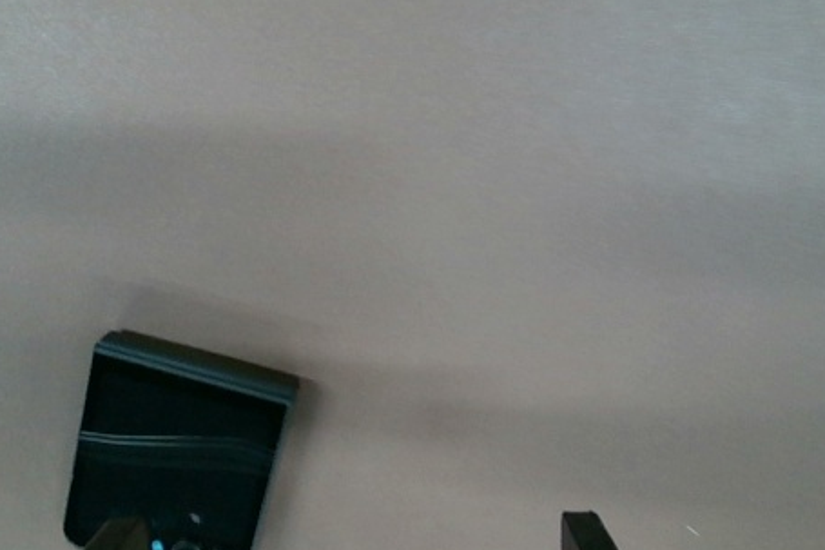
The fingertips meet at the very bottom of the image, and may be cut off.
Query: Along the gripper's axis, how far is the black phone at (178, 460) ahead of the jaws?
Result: About 8.2 centimetres.
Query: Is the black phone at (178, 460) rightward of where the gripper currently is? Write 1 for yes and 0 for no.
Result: 0
